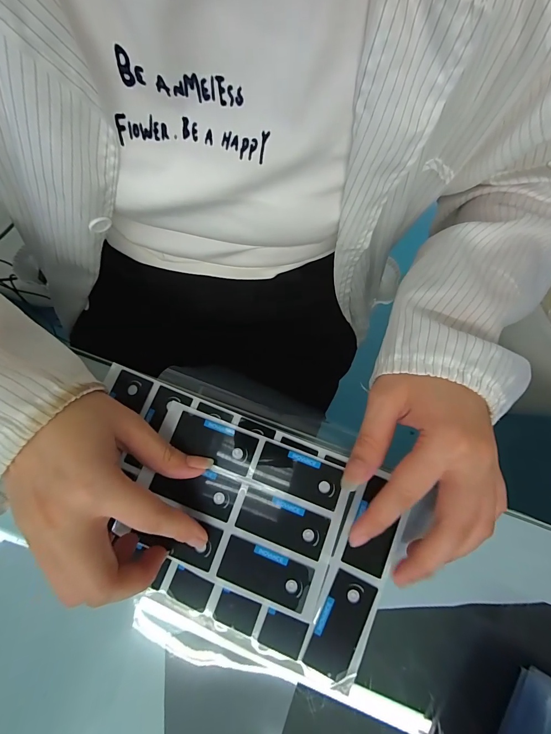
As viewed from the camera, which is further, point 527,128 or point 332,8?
point 527,128

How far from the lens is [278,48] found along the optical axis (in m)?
0.160

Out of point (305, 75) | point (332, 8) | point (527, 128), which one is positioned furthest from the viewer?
point (527, 128)

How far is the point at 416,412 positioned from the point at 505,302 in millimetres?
109

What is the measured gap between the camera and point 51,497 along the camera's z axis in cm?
16.4

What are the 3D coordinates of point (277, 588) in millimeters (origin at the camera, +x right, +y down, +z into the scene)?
(1, 145, 214)

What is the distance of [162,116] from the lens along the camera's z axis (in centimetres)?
20.0

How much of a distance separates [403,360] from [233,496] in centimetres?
14.7

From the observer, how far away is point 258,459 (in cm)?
23.0

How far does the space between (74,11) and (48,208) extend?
0.394ft

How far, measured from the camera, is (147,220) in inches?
10.40

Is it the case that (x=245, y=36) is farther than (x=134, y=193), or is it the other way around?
(x=134, y=193)

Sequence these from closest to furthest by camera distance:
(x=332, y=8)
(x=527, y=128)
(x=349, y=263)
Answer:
1. (x=332, y=8)
2. (x=527, y=128)
3. (x=349, y=263)

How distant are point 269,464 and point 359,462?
0.062 meters

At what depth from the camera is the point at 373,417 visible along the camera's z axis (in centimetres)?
21.0

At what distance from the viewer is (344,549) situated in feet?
0.711

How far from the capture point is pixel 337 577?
0.214 m

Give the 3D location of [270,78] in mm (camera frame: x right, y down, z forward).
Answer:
(-3, -151, 171)

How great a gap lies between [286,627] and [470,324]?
0.230 m

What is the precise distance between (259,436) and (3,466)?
0.147 metres

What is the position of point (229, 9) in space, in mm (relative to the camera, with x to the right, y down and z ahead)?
(-21, -166, 152)

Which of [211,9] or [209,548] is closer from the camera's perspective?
[211,9]

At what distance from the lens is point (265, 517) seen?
8.79 inches
